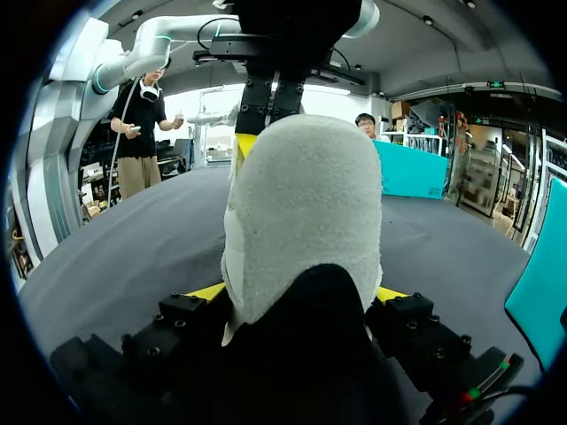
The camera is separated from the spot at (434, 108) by 219.6 cm.
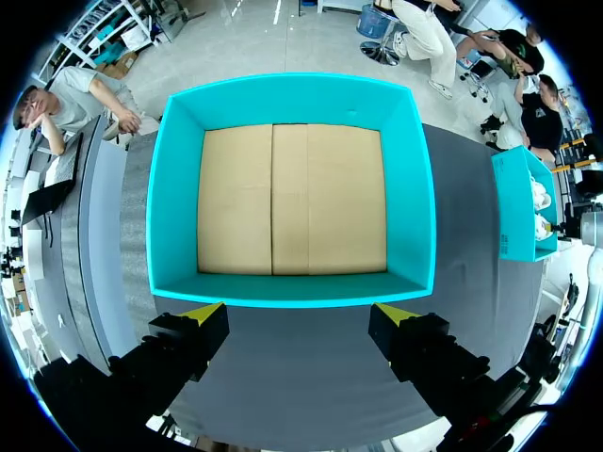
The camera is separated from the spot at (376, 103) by 25.8 cm.
